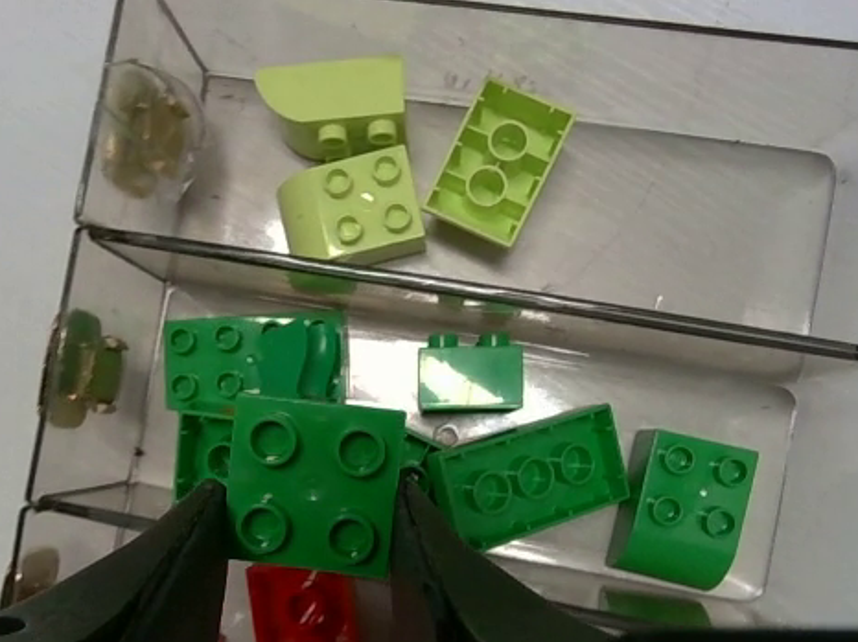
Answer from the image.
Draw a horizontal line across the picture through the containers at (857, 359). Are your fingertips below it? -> yes
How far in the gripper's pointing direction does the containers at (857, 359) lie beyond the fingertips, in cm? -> 4.4
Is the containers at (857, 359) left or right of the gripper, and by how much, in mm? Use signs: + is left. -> -137
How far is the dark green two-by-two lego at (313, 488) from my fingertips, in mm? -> 15
